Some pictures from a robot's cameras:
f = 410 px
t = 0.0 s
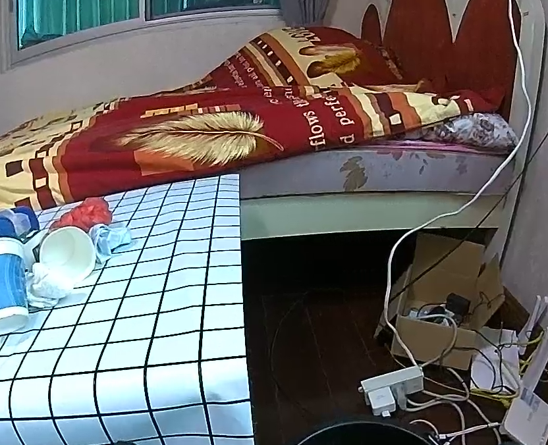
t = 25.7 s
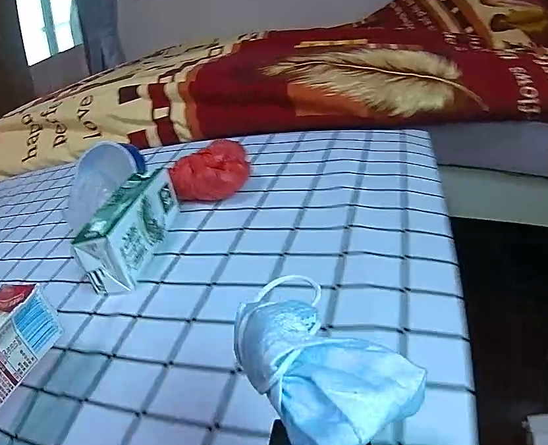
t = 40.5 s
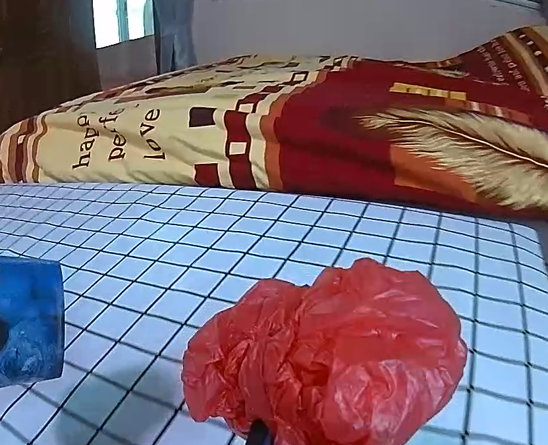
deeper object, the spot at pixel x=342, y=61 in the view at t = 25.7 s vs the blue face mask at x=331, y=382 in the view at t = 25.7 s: the spot at pixel x=342, y=61 in the view at t = 25.7 s
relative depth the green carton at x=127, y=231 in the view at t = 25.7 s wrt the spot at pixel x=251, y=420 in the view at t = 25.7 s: 5.0 in
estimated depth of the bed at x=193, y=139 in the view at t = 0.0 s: 32.0 in
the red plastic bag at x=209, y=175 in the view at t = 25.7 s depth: 15.7 in
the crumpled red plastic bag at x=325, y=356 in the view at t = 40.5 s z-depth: 3.7 in
